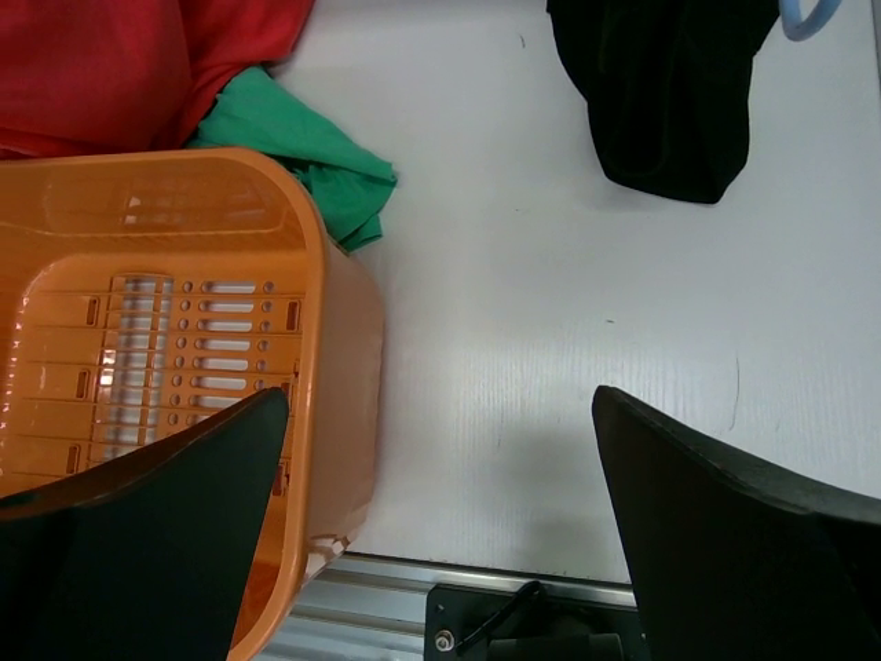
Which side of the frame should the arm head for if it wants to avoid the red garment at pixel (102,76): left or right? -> right
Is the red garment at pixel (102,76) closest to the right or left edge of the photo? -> left
